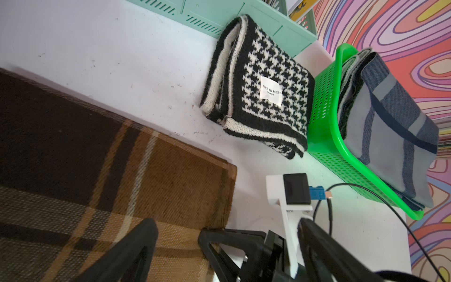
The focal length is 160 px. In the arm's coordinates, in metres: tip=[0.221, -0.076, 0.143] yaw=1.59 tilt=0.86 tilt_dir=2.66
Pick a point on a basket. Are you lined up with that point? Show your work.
Basket: pixel (328, 149)
Going straight down, the gripper lands at: (179, 205)
Offset right in the picture ≈ 0.256 m
Offset up in the picture ≈ 0.080 m
Picture right, in the arm's axes = (cos(yaw), sin(yaw)) = (cos(1.59), sin(1.59)) = (-0.019, 1.000)
Picture up, in the arm's axes = (-sin(yaw), cos(yaw)) = (-1.000, -0.019)
Move = offset right × picture right + offset up × picture up = 0.256 × (-0.019, 1.000) + 0.080 × (-1.000, -0.019) = (-0.085, 0.254) m
Goal = tip + move = (0.221, -0.076) + (-0.085, 0.254) = (0.136, 0.178) m
Distance to move = √((-0.085)² + 0.254²) = 0.268 m
Lined up (within 0.02 m)? 0.268 ≥ 0.02, so no
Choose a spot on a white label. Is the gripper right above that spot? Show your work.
White label: pixel (270, 87)
Going straight down, the gripper lands at: (179, 205)
Offset right in the picture ≈ 0.137 m
Offset up in the picture ≈ 0.176 m
Picture right, in the arm's axes = (cos(yaw), sin(yaw)) = (cos(1.59), sin(1.59)) = (-0.019, 1.000)
Picture up, in the arm's axes = (-sin(yaw), cos(yaw)) = (-1.000, -0.019)
Move = offset right × picture right + offset up × picture up = 0.137 × (-0.019, 1.000) + 0.176 × (-1.000, -0.019) = (-0.179, 0.134) m
Goal = tip + move = (0.221, -0.076) + (-0.179, 0.134) = (0.042, 0.058) m
Distance to move = √((-0.179)² + 0.134²) = 0.224 m
Lined up (within 0.02 m)? 0.224 ≥ 0.02, so no
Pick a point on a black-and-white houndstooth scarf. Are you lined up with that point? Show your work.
Black-and-white houndstooth scarf: pixel (248, 56)
Going straight down, the gripper lands at: (179, 205)
Offset right in the picture ≈ 0.081 m
Offset up in the picture ≈ 0.203 m
Picture right, in the arm's axes = (cos(yaw), sin(yaw)) = (cos(1.59), sin(1.59)) = (-0.019, 1.000)
Picture up, in the arm's axes = (-sin(yaw), cos(yaw)) = (-1.000, -0.019)
Move = offset right × picture right + offset up × picture up = 0.081 × (-0.019, 1.000) + 0.203 × (-1.000, -0.019) = (-0.205, 0.077) m
Goal = tip + move = (0.221, -0.076) + (-0.205, 0.077) = (0.016, 0.001) m
Distance to move = √((-0.205)² + 0.077²) = 0.219 m
Lined up (within 0.02 m)? 0.219 ≥ 0.02, so no
